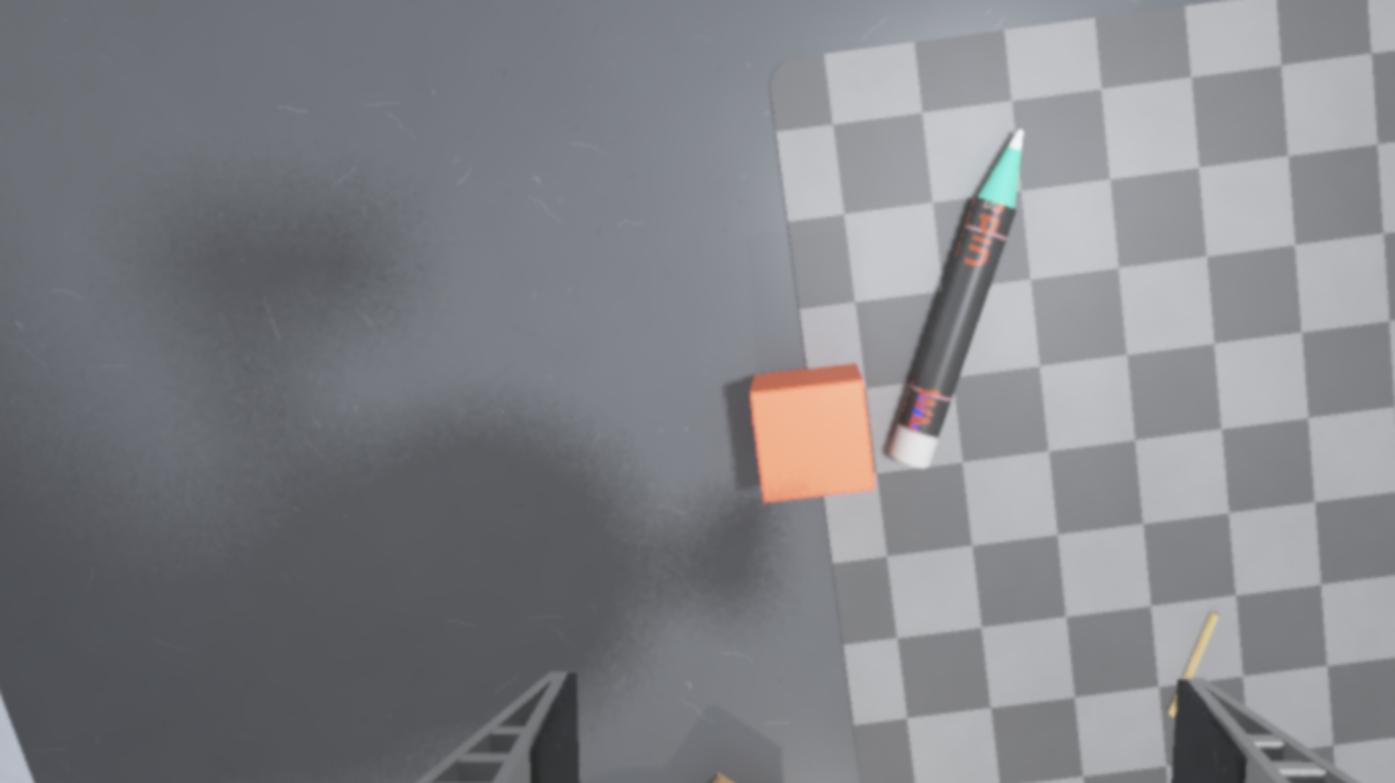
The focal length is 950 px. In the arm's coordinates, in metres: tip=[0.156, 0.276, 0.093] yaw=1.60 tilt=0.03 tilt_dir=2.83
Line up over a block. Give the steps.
Block: at (812, 433)
Going straight down, the gripper lands at: (830, 434)
Error right in the image ~ -0.006 m
Error up in the image ~ 0.000 m
Image right, in the arm's axes = (cos(yaw), sin(yaw)) = (cos(1.60), sin(1.60)) = (-0.029, 1.000)
Image up, in the arm's axes = (-sin(yaw), cos(yaw)) = (-1.000, -0.029)
Move = error right * image right + error up * image up = -0.006 * (-0.029, 1.000) + 0.000 * (-1.000, -0.029) = (0.000, -0.006) m
New position = tip + move = (0.156, 0.276) + (0.000, -0.006) = (0.156, 0.270) m
Length of the move = sqrt(0.000**2 + (-0.006)**2) = 0.006 m
Lined up already (within 0.02 m)? 0.006 < 0.02, so yes
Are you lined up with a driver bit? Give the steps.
Driver bit: at (1198, 653)
Going straight down, the gripper lands at: (830, 434)
Error right in the image ~ 0.145 m
Error up in the image ~ -0.094 m
Image right, in the arm's axes = (cos(yaw), sin(yaw)) = (cos(1.60), sin(1.60)) = (-0.029, 1.000)
Image up, in the arm's axes = (-sin(yaw), cos(yaw)) = (-1.000, -0.029)
Move = error right * image right + error up * image up = 0.145 * (-0.029, 1.000) + (-0.094) * (-1.000, -0.029) = (0.090, 0.148) m
New position = tip + move = (0.156, 0.276) + (0.090, 0.148) = (0.246, 0.424) m
Length of the move = sqrt(0.090**2 + 0.148**2) = 0.173 m
Lined up (within 0.02 m)? 0.173 >= 0.02, so no
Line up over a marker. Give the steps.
Marker: at (957, 312)
Going straight down, the gripper lands at: (830, 434)
Error right in the image ~ 0.046 m
Error up in the image ~ 0.040 m
Image right, in the arm's axes = (cos(yaw), sin(yaw)) = (cos(1.60), sin(1.60)) = (-0.029, 1.000)
Image up, in the arm's axes = (-sin(yaw), cos(yaw)) = (-1.000, -0.029)
Move = error right * image right + error up * image up = 0.046 * (-0.029, 1.000) + 0.040 * (-1.000, -0.029) = (-0.041, 0.045) m
New position = tip + move = (0.156, 0.276) + (-0.041, 0.045) = (0.115, 0.321) m
Length of the move = sqrt((-0.041)**2 + 0.045**2) = 0.061 m
Lined up already (within 0.02 m)? 0.061 >= 0.02, so no
